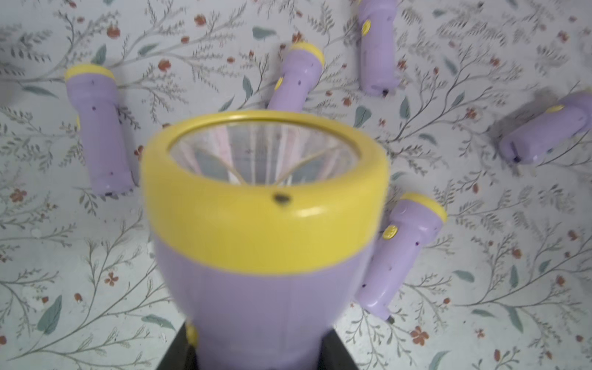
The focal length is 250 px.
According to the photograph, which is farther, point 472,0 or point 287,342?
point 472,0

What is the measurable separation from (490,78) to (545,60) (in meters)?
0.090

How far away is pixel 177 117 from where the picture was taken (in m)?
0.259

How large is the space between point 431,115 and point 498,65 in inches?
4.95

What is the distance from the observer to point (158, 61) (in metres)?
0.265

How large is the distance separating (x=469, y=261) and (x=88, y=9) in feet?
1.699

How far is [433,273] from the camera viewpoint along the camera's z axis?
296 millimetres

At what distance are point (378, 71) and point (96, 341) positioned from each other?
0.392m

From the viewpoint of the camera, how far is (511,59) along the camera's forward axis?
0.373 meters

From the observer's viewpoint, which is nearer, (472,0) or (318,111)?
(318,111)

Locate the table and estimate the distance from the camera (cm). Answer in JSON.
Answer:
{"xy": [38, 227], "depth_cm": 21.1}

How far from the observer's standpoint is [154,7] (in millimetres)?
275

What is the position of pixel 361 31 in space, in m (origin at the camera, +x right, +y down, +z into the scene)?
(0.080, -0.184, 0.326)

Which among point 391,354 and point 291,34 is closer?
point 391,354

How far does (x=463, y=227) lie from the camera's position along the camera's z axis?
314 mm

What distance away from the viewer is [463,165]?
1.078ft

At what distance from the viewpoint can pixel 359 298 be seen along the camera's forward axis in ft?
0.809

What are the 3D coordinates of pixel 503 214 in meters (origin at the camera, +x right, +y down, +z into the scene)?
(0.238, 0.032, 0.329)

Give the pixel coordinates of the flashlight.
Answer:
[263, 227]
